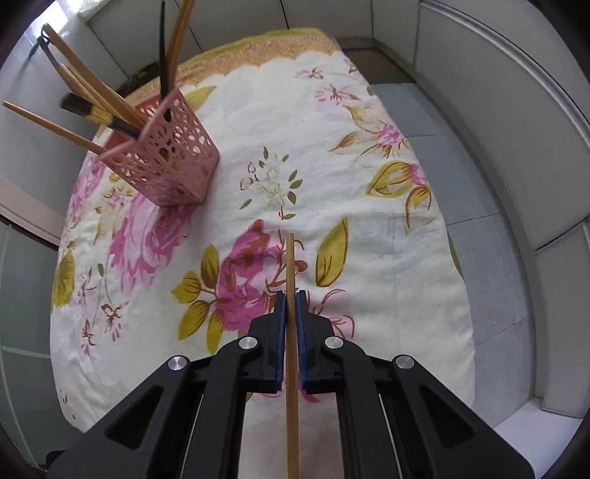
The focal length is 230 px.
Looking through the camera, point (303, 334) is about 9 centimeters away.
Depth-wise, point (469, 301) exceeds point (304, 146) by 18 centimeters.
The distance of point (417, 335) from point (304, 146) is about 20 centimeters.
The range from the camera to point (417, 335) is 13 centimeters.
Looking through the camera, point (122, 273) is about 21 centimeters away.
